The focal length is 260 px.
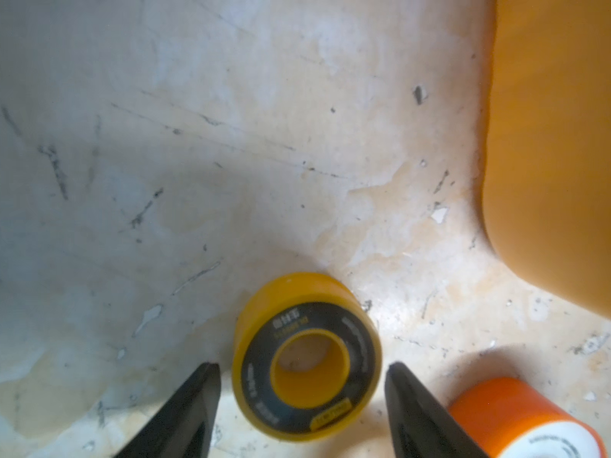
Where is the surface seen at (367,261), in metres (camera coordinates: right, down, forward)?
(0.026, 0.013, 0.107)

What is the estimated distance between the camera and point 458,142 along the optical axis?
106 mm

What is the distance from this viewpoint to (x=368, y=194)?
0.103m

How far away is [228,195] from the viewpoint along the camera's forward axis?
0.309ft

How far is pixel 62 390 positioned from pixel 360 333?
11.0 cm

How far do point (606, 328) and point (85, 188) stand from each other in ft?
0.812

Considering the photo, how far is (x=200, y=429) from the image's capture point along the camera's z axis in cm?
6.3

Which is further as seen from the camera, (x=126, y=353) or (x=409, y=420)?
(x=126, y=353)

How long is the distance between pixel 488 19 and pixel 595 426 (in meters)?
0.210

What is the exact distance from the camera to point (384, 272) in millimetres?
109

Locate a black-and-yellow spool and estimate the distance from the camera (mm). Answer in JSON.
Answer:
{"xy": [306, 357], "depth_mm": 107}

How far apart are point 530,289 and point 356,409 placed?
0.331 ft

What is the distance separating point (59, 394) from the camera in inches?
3.70

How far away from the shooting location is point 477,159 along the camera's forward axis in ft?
0.356

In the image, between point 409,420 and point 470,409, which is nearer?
point 409,420

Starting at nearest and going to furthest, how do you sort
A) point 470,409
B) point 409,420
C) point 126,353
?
1. point 409,420
2. point 126,353
3. point 470,409

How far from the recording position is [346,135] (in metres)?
0.098

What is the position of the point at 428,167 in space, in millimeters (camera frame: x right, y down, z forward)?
(51, -24, 106)
